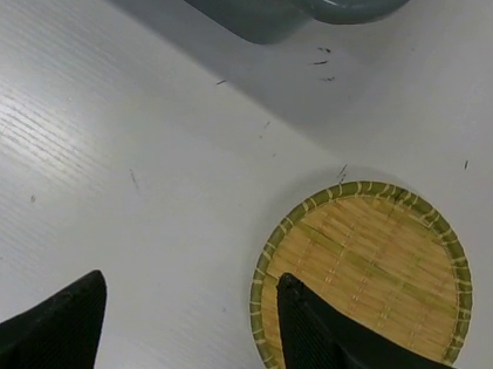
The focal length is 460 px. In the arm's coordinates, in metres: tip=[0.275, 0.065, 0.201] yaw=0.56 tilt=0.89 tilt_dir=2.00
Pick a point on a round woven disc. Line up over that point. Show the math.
Round woven disc: pixel (368, 244)
Spot straight below the gripper: (159, 251)
Gap right in the image ≈ 0.157 m
Gap up in the image ≈ 0.006 m
Image right, in the arm's axes = (cos(yaw), sin(yaw)) = (cos(0.56), sin(0.56)) = (0.847, 0.531)
Image up, in the arm's axes = (-sin(yaw), cos(yaw)) = (-0.531, 0.847)
Move = gap right × image right + gap up × image up = 0.157 × (0.847, 0.531) + 0.006 × (-0.531, 0.847) = (0.130, 0.088) m
New position = tip + move = (0.275, 0.065) + (0.130, 0.088) = (0.405, 0.153) m
Distance to move = √(0.130² + 0.088²) = 0.157 m
Lined up before moving (within 0.02 m)? 0.157 ≥ 0.02, so no
